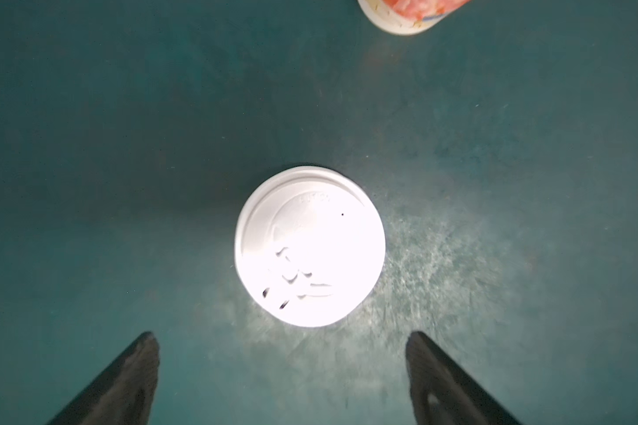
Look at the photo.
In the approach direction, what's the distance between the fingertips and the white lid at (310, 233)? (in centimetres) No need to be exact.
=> The white lid at (310, 233) is 8 cm ahead.
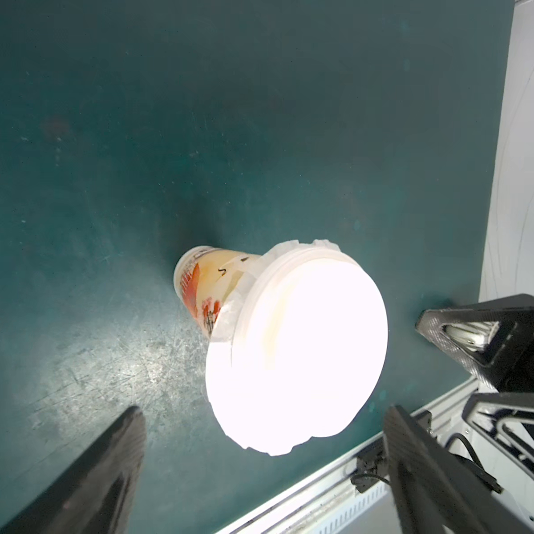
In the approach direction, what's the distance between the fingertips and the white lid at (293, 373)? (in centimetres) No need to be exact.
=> The white lid at (293, 373) is 4 cm ahead.
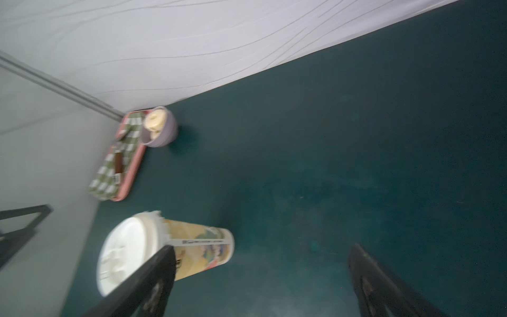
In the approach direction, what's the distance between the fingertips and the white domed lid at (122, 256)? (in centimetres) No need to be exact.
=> The white domed lid at (122, 256) is 9 cm ahead.
